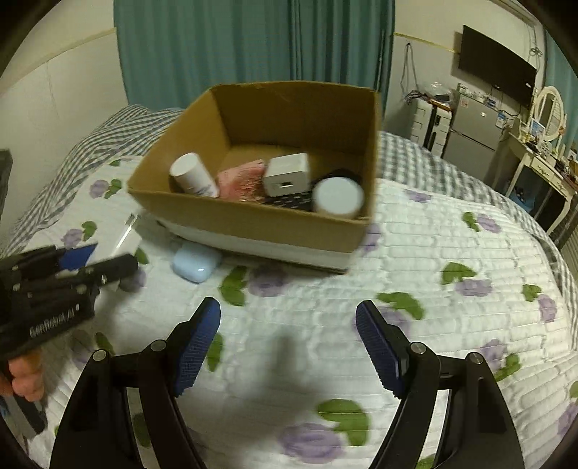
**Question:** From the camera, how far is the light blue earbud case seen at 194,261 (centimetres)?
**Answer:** Around 22 cm

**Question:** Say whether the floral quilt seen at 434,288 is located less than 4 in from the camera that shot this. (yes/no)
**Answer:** No

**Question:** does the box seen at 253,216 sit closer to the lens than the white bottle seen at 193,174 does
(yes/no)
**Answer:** Yes

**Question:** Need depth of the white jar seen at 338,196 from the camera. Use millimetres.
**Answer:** Around 146 mm

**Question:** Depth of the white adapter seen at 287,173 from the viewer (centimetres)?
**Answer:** Around 23 cm

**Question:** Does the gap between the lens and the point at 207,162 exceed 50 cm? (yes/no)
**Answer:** No

